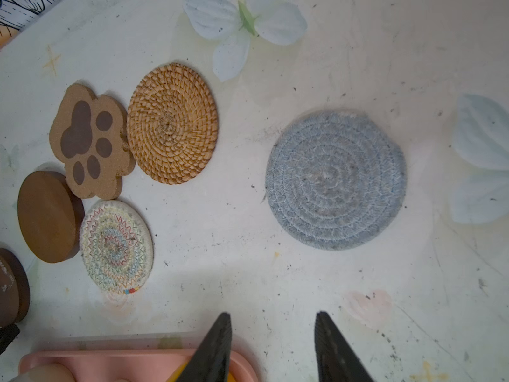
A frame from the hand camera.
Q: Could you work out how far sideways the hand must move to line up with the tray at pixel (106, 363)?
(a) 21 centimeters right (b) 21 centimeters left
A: b
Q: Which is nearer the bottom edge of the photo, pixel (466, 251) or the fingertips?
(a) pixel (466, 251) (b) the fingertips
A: b
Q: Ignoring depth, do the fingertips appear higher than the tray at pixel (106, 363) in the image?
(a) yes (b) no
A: a
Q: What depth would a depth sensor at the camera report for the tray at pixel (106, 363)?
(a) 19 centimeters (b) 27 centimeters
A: b
